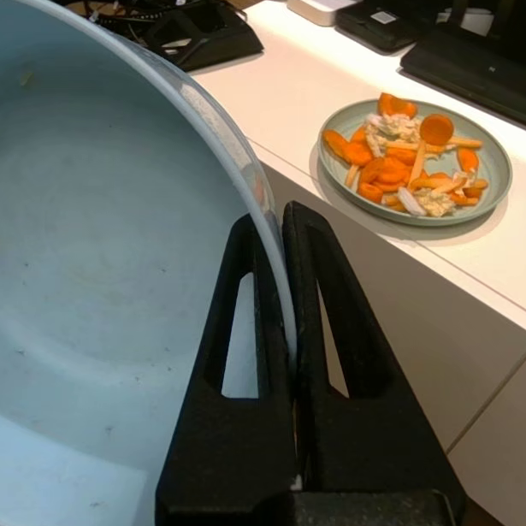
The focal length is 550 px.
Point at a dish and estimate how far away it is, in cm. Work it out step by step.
Pixel: (435, 189)
Opposite edges: (319, 138), (509, 186)
Size in the image = sqrt((509 - 319)**2 + (186 - 138)**2) = 196 px
Actual size ~ 19.6 cm
Depth = focal length * actual size / size in the image = 550 * 19.6 / 196 = 55.0 cm
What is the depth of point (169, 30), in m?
0.73
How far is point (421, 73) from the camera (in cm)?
69.2
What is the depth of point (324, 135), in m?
0.59
